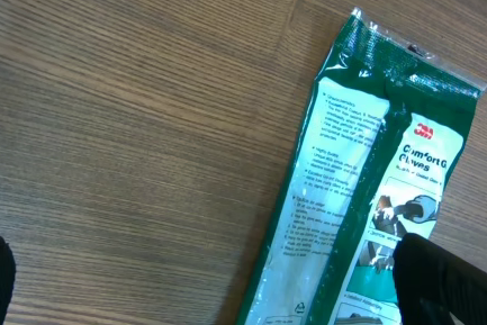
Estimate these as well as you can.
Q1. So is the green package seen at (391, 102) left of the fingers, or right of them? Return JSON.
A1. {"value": "right"}

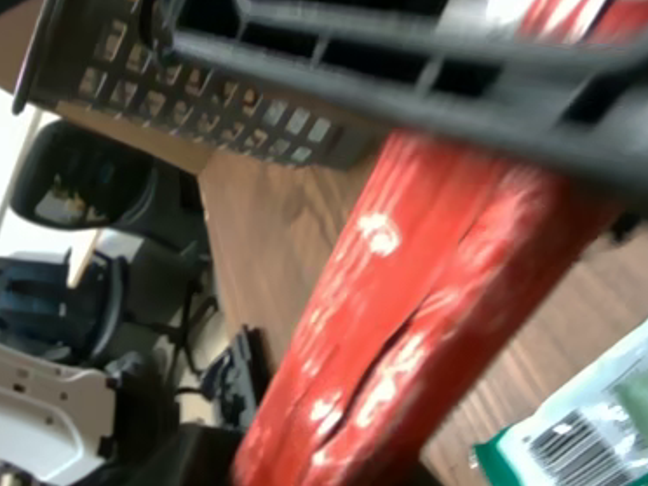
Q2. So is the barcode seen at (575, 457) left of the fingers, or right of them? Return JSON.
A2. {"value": "right"}

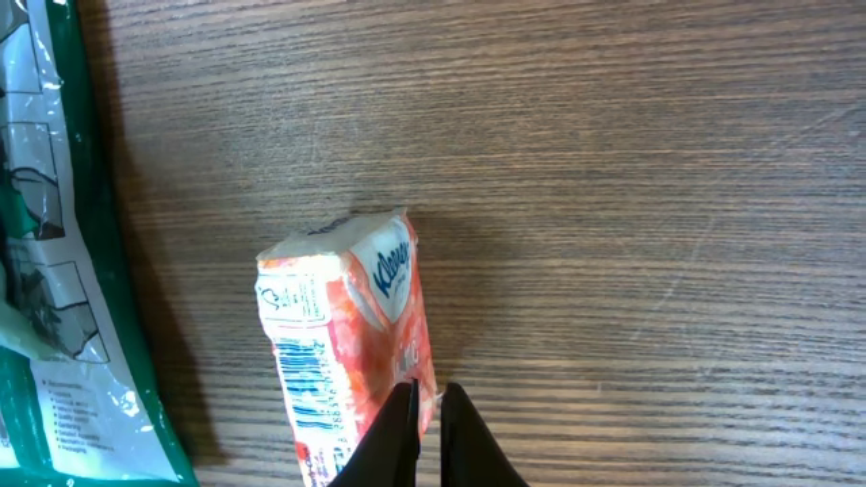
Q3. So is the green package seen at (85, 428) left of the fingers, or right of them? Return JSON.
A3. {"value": "left"}

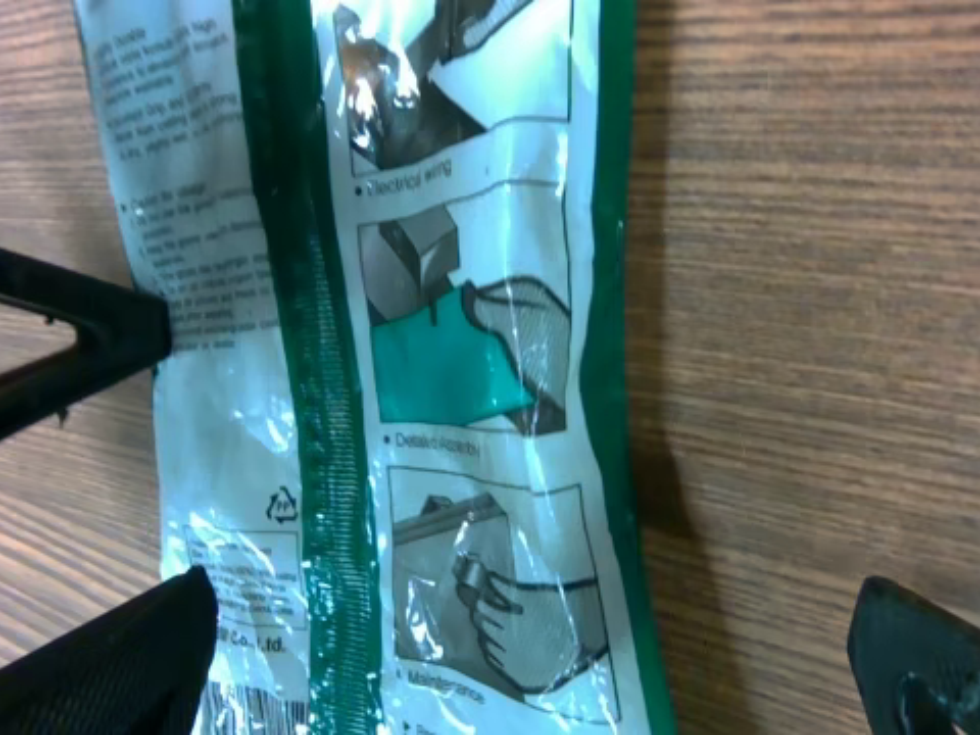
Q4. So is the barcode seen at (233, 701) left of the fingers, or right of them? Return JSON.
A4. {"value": "left"}

